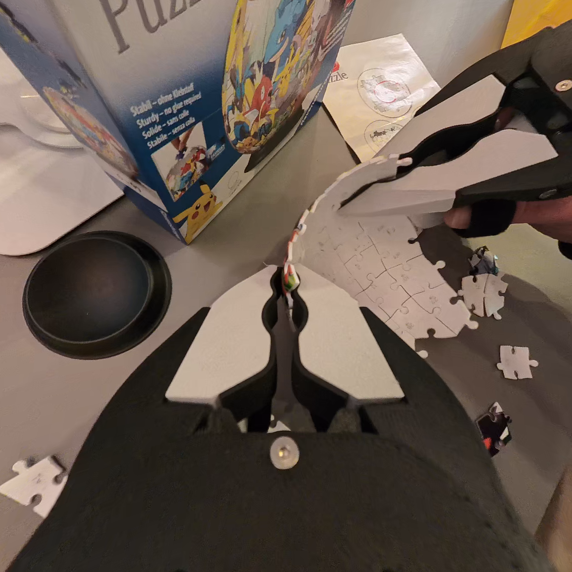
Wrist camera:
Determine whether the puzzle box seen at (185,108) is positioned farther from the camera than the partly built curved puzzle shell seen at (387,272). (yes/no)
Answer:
No
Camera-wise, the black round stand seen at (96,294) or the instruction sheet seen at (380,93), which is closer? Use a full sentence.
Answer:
Of the black round stand seen at (96,294) and the instruction sheet seen at (380,93), the one in front from the camera's view is the black round stand.
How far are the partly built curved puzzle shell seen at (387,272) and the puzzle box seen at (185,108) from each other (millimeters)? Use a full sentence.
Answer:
As the crow flies, the partly built curved puzzle shell seen at (387,272) to the puzzle box seen at (185,108) is 158 mm.
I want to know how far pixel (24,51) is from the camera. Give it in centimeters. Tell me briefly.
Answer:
The distance from the camera to pixel (24,51) is 7.4 cm.
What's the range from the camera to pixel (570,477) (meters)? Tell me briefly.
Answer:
The distance between the lens and pixel (570,477) is 0.198 m.
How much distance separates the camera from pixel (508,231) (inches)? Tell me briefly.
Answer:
The z-distance from the camera to pixel (508,231) is 9.6 in.
